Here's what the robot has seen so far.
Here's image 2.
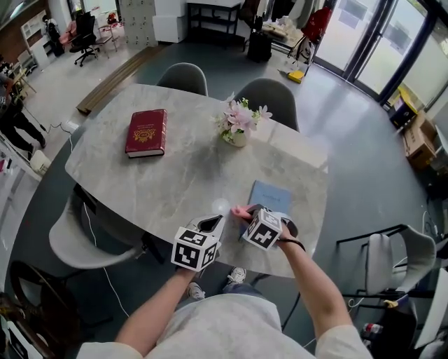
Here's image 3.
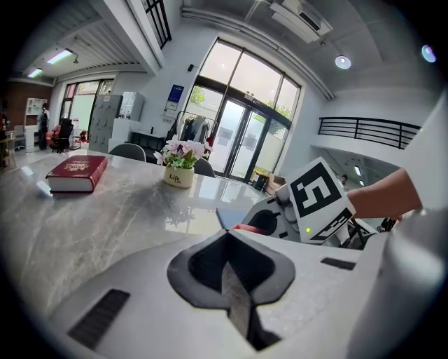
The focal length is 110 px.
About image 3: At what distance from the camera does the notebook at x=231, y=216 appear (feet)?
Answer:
1.0ft.
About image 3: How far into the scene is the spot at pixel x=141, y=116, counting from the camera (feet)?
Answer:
7.0ft.
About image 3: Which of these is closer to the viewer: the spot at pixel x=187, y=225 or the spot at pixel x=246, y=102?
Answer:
The spot at pixel x=187, y=225.
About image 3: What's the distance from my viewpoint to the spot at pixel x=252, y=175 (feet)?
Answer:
11.9ft.
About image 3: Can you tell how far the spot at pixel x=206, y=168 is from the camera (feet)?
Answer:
2.8ft.
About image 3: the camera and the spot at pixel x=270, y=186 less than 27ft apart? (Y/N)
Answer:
Y.
